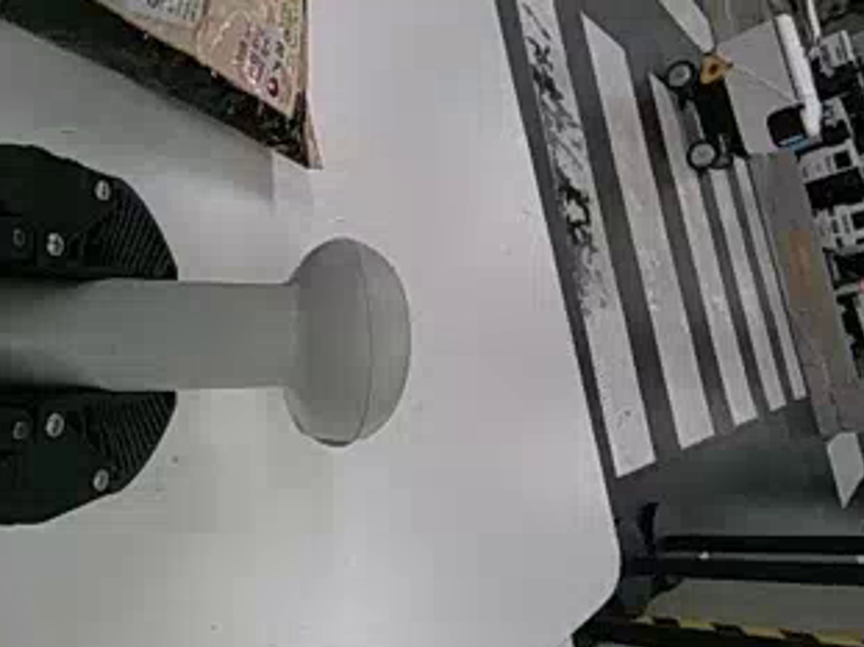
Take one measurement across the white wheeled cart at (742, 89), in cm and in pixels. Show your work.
Physical size ≈ 74.9 cm
Endpoints: (728, 39), (762, 154)
Size in the image = √((762 - 728)² + (154 - 39)²) = 120 px
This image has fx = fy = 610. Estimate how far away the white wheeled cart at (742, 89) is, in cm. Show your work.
Depth = focal length · physical size / size in the image = 610 · 74.9 / 120 = 380.7 cm
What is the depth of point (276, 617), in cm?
26.4
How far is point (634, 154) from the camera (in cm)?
321.9
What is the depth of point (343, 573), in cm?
29.5
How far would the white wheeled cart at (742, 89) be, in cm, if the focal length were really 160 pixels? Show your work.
Depth = focal length · physical size / size in the image = 160 · 74.9 / 120 = 99.9 cm
